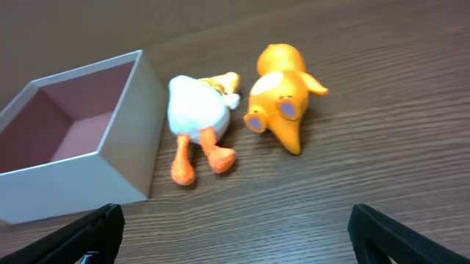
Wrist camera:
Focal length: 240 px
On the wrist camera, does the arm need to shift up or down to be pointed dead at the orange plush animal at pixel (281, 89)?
Up.
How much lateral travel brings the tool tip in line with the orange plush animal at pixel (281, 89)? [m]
Right: 0.05 m.
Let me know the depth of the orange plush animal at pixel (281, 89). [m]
0.24 m.
